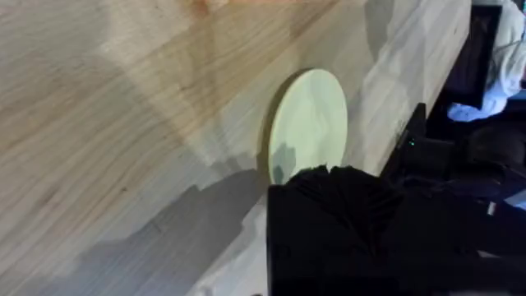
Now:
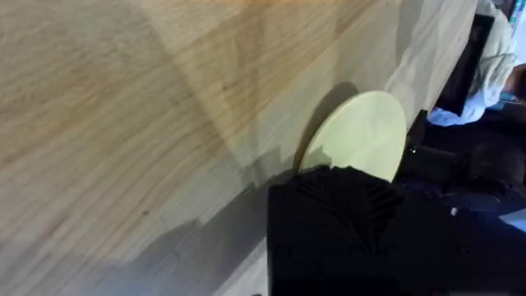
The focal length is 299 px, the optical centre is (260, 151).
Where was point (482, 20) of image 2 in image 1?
[490, 10]
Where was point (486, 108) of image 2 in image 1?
[509, 99]
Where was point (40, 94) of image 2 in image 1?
[30, 98]
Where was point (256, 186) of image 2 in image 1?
[230, 172]
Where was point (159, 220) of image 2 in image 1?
[136, 197]
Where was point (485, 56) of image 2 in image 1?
[498, 45]
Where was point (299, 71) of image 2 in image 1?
[257, 72]
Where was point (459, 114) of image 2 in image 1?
[479, 108]
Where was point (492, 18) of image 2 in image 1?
[500, 7]
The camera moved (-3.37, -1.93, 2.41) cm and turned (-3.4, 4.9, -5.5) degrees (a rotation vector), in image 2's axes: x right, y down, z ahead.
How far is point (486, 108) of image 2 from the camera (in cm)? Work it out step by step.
Same point in image 1: (509, 99)
Lens distortion: small
With the camera's turn undone = (509, 99) rotated by (3.4, -4.9, 5.5) degrees = (475, 106)
Shift in x = 475 - 486 = -11 px
Pixels from centre = 475 - 260 = 215 px
Depth = (focal length * move right - pixels from centre * move ahead) / shift = (299 * (-3.37) - 215 * 2.41) / (-11) = (-1007.63 - 518.15) / (-11) = -1525.78 / (-11) = 138.7 cm
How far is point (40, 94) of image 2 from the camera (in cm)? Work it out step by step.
Same point in image 1: (30, 98)
Lens distortion: small
With the camera's turn undone = (30, 98) rotated by (3.4, -4.9, 5.5) degrees = (-10, 50)
Shift in x = -10 - 40 = -50 px
Pixels from centre = -10 - 260 = -270 px
Depth = (focal length * move right - pixels from centre * move ahead) / shift = (299 * (-3.37) - (-270) * 2.41) / (-50) = (-1007.63 - (-650.7)) / (-50) = -356.93 / (-50) = 7.1 cm
